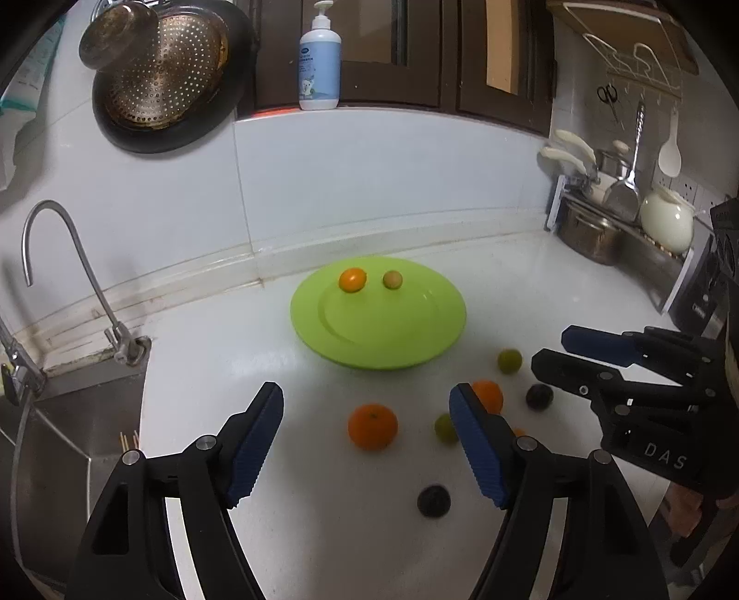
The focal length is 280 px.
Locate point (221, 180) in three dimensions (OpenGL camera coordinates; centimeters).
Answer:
(-19.8, 18.1, -32.0)

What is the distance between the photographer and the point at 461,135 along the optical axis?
0.415m

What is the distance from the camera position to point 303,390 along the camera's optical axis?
275mm

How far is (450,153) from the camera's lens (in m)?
0.432

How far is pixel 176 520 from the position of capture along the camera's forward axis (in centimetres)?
15.3

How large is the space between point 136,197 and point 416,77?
49.9cm

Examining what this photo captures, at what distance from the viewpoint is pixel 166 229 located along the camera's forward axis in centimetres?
32.1

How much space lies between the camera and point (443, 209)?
0.503 metres

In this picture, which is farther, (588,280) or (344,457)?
(588,280)

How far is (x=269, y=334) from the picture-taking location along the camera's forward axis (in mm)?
336

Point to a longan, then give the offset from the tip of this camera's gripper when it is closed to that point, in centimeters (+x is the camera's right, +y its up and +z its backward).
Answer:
[391,279], offset (3.6, 8.1, -26.1)

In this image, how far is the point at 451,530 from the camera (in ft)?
0.546

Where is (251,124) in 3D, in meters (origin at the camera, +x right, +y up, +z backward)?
(-0.151, 0.247, -0.290)

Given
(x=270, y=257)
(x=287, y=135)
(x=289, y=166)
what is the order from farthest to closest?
(x=270, y=257) > (x=289, y=166) > (x=287, y=135)

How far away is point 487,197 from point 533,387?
0.432 metres

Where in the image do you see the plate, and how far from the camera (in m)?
[444,333], 0.319 m

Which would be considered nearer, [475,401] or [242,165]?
[475,401]

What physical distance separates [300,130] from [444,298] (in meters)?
0.305

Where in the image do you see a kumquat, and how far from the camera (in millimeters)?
(352,280), 380 millimeters

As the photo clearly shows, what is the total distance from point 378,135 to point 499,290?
306mm
